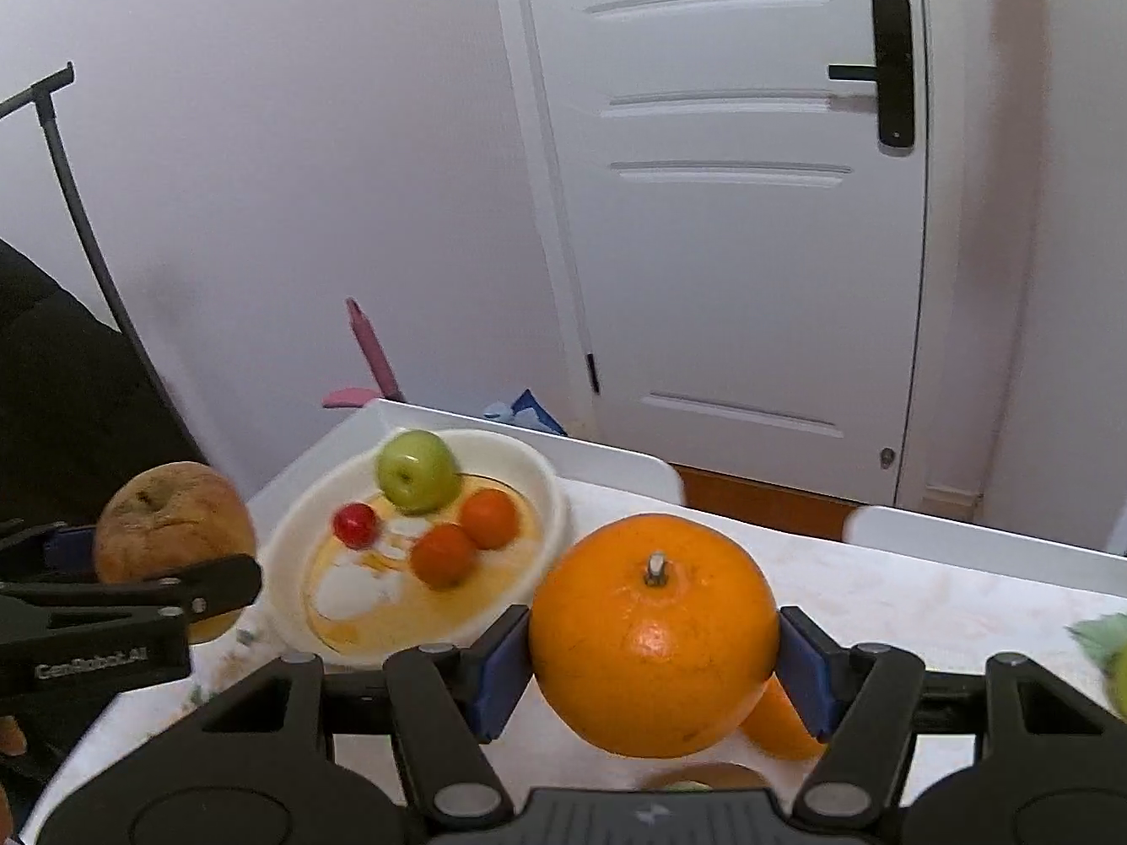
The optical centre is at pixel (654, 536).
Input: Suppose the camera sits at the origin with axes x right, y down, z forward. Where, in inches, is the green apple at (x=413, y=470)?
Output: (-6.0, -0.1, 15.0)
